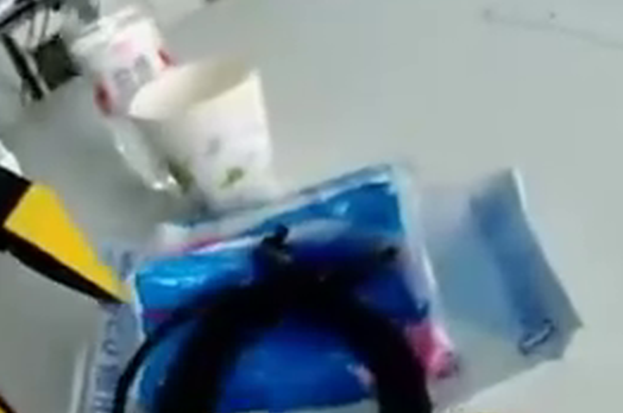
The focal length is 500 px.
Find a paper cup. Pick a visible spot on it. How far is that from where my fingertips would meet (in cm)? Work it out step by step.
Where the fingertips would meet: pixel (392, 403), depth ≈ 12.8 cm
Paper cup: pixel (200, 117), depth ≈ 22.5 cm
Forward = object depth − fingertip depth = 22.5 − 12.8 = 9.7 cm
Right of the fingertips ≈ -8.1 cm
Down from the fingertips ≈ -9.3 cm
Straight-line distance = √(forward² + right² + down²) = √(9.7² + (-8.1)² + (-9.3)²) = 15.7 cm
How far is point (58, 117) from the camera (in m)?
0.505
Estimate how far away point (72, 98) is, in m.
0.542
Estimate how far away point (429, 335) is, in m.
0.170
